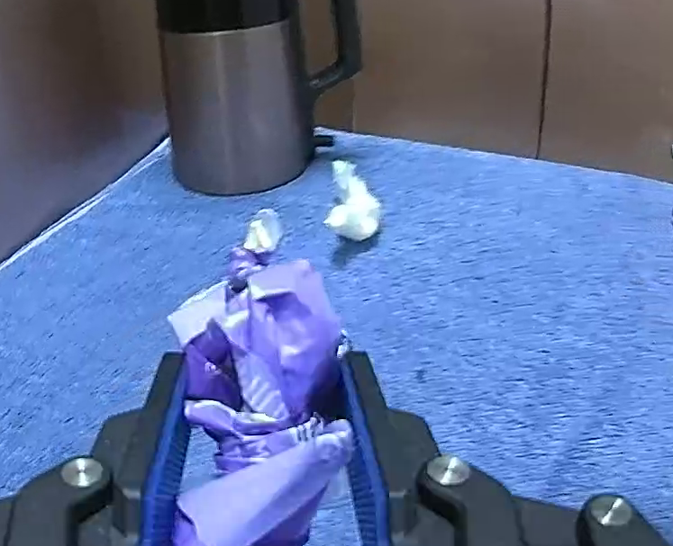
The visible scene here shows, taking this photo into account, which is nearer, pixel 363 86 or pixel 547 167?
pixel 547 167

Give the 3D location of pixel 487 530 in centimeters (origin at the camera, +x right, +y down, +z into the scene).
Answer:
(2.1, 3.5, 6.8)

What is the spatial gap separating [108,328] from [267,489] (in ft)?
1.087

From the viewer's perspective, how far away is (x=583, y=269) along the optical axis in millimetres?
415

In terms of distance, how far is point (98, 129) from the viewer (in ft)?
1.772

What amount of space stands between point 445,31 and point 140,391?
1029 mm

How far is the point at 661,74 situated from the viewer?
0.966 meters

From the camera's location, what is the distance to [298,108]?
52.7 centimetres

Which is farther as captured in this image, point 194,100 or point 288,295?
point 194,100

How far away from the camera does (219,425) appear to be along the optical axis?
0.346 feet

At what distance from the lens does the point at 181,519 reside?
0.280ft

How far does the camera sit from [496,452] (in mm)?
291

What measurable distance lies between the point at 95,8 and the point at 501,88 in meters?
0.893

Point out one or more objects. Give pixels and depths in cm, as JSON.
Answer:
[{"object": "blue towel", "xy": [499, 300], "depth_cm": 39.2}, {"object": "dark kettle", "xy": [247, 67], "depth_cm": 47.0}, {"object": "crumpled purple wrapper", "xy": [260, 381], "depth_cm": 11.1}, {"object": "white crumpled tissue", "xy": [354, 210], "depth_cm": 44.6}]

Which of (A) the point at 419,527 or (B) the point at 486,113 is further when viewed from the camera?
(B) the point at 486,113

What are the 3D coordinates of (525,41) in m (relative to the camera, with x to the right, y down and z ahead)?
(0.411, -0.472, 1.043)

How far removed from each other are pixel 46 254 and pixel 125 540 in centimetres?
46.3

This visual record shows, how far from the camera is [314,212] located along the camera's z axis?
1.624ft
